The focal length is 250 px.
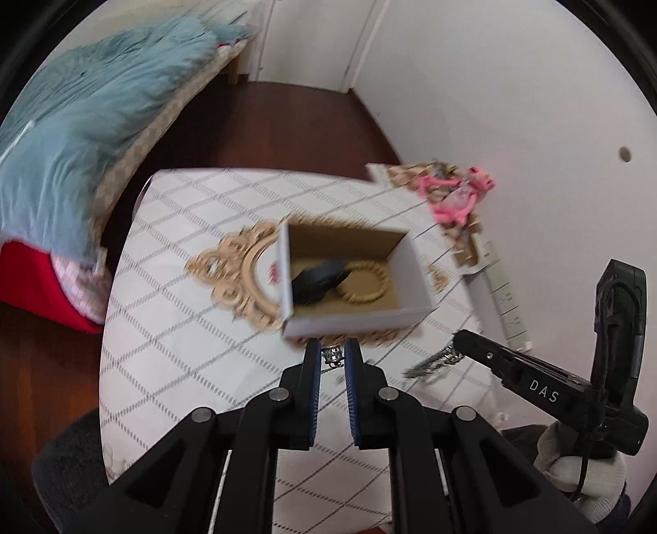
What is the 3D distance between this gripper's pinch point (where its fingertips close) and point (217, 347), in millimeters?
194

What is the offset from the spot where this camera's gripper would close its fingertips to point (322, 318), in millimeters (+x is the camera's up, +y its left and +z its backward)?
(-3, 8, -115)

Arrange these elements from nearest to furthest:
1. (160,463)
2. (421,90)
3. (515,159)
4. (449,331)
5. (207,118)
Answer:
(160,463) < (449,331) < (515,159) < (421,90) < (207,118)

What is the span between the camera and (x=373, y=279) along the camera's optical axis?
372 millimetres

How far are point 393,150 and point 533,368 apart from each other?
157.8 centimetres

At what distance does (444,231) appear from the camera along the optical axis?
2.826ft

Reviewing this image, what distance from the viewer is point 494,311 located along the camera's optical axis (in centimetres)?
77.2

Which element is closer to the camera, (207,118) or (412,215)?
(412,215)

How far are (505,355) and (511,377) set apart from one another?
29mm

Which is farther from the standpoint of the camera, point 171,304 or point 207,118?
point 207,118

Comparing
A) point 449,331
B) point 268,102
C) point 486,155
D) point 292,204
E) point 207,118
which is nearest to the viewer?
point 449,331

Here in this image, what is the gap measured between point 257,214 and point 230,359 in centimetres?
22.4

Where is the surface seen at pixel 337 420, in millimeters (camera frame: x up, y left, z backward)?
(-165, -8, -262)

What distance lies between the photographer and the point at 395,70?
48.65 inches

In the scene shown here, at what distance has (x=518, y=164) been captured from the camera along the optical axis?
2.028 ft

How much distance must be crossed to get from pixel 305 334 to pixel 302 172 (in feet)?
3.49

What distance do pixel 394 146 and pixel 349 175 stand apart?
429 mm

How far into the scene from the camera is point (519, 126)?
567 mm

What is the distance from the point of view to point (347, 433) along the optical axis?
257 mm

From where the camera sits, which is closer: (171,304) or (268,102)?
(171,304)

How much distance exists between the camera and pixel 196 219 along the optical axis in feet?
1.12

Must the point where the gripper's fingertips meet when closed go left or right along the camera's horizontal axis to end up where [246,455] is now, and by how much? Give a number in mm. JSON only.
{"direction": "left", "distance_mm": 21}

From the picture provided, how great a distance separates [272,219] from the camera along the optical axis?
37.9 cm

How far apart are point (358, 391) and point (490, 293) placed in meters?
0.92

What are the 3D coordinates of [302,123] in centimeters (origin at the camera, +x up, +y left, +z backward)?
(102.8, 18.8, -143.5)

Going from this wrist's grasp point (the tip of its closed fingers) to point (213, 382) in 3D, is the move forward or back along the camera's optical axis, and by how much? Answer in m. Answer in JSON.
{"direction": "forward", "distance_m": 0.114}

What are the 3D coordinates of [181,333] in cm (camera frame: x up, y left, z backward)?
(-6.5, 17.8, -25.9)
